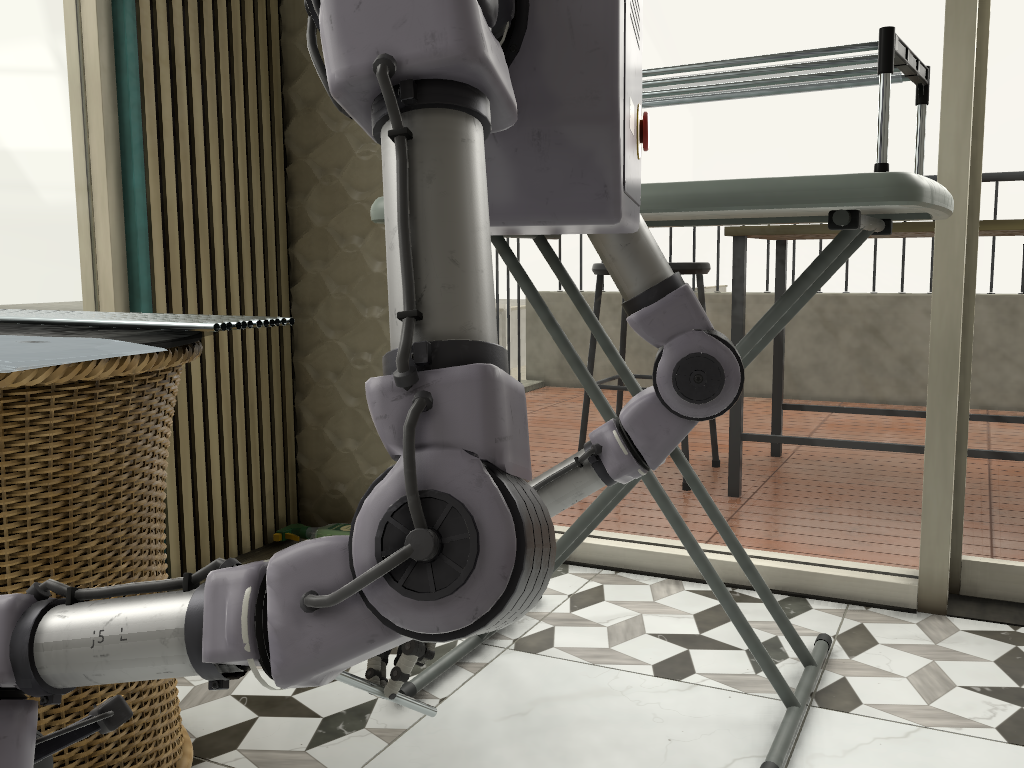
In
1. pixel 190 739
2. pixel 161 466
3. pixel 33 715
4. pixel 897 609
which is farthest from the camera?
pixel 897 609

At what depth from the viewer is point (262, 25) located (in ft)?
7.008

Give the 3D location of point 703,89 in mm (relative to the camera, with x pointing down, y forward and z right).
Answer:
(-431, 1395, 280)

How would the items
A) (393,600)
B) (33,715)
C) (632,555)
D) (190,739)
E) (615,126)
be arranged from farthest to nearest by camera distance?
(632,555) > (190,739) > (615,126) > (33,715) > (393,600)

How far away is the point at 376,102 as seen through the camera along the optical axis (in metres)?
0.542

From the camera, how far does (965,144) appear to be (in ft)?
5.416

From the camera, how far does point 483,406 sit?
0.481 meters

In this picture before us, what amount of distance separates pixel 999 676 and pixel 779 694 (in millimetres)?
409

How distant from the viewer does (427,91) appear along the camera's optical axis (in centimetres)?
52.5

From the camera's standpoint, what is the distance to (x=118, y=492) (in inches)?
42.13

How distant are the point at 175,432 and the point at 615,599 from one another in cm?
96.2

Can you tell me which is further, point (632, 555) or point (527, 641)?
point (632, 555)

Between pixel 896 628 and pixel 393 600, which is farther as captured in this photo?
pixel 896 628

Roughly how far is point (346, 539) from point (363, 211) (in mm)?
1742

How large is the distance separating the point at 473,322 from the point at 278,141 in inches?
72.77

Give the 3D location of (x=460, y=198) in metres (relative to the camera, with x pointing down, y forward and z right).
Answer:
(-0.102, 0.522, -0.028)

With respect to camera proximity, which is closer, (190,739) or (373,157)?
(190,739)

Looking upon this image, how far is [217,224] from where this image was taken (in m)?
2.040

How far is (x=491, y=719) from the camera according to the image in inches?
54.10

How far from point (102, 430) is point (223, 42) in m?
1.285

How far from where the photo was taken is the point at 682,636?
167.2 cm

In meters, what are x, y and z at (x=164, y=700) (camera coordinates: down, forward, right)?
(0.389, 1.170, -0.427)

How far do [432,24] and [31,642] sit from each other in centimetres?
41.1
